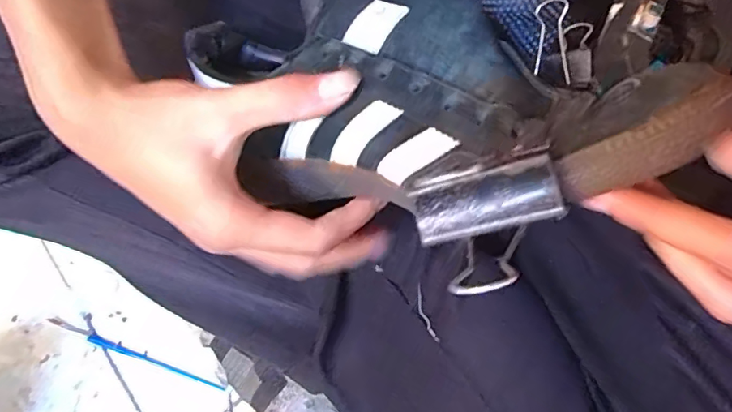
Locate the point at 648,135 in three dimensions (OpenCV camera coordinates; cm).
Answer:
(9.0, -2.3, 16.3)

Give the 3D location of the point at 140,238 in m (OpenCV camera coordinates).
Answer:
(-0.156, 0.022, 0.357)

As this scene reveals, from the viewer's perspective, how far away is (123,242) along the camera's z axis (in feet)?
1.175

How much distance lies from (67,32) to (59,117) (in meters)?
0.039

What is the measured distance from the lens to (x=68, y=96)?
230 mm

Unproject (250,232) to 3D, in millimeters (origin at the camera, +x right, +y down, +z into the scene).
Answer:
(-55, 12, 246)

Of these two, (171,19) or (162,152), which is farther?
(171,19)

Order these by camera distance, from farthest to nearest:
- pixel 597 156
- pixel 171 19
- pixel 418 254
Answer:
pixel 171 19 → pixel 418 254 → pixel 597 156

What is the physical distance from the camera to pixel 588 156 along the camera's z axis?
170mm

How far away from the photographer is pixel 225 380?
38.7 centimetres

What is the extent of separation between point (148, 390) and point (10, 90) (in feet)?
0.787

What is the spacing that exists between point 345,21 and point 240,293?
20.8cm

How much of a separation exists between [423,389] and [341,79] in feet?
0.528

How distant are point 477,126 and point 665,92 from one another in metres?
0.068

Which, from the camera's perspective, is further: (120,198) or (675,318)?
(120,198)

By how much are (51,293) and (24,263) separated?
3.7cm

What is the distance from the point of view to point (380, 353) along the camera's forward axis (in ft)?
0.954

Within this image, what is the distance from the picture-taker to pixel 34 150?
317 mm

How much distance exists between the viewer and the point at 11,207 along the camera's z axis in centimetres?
33.6

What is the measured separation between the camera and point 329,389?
1.025 feet

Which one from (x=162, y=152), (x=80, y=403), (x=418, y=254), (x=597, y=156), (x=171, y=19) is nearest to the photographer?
(x=597, y=156)

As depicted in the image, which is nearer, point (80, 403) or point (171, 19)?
point (171, 19)

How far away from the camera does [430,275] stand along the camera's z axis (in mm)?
289
